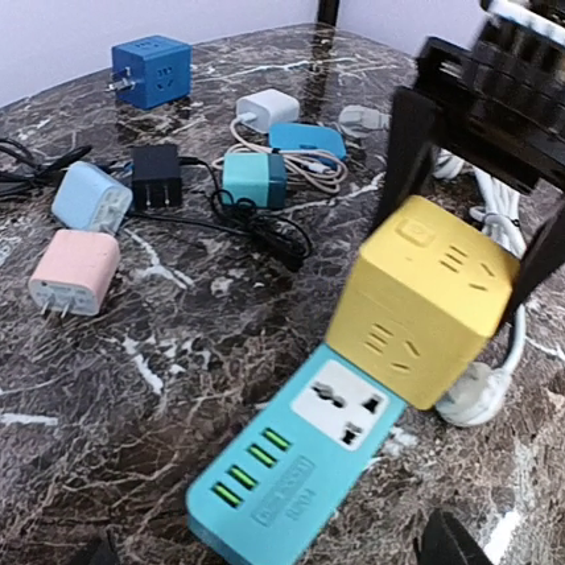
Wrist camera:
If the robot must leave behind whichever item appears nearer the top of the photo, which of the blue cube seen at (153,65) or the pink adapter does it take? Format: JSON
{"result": "the pink adapter"}

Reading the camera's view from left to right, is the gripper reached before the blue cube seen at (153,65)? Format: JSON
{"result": "no"}

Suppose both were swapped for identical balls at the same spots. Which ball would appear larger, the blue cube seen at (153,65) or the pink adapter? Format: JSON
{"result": "the pink adapter"}

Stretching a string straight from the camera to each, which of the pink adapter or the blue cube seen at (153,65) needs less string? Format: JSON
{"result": "the pink adapter"}

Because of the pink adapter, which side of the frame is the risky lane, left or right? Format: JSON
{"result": "left"}

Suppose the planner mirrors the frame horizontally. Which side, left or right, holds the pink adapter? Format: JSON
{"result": "right"}

